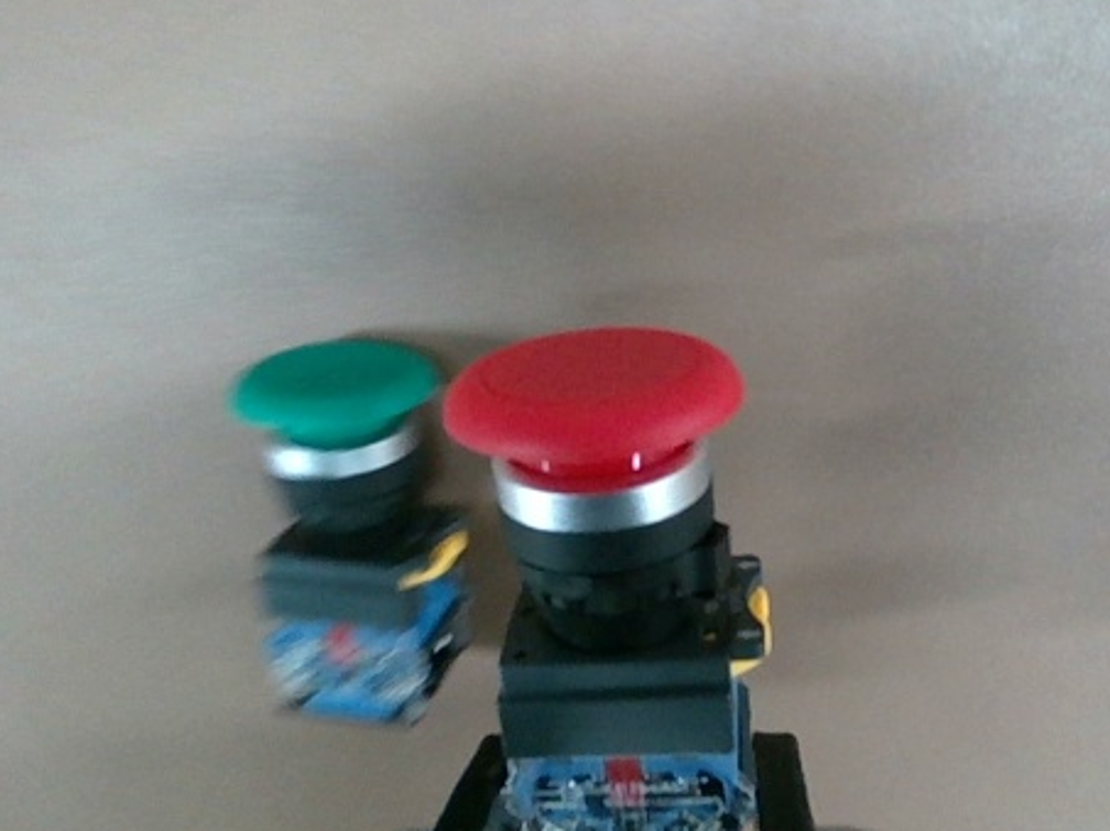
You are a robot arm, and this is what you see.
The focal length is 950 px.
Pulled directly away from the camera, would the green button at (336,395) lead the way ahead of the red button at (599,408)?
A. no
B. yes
B.
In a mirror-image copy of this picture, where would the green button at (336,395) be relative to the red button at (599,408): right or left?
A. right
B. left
A.
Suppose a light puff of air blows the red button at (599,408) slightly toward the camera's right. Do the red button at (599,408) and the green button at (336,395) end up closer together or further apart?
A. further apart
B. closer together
A.
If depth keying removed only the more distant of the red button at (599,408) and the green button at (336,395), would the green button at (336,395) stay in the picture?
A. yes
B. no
B.
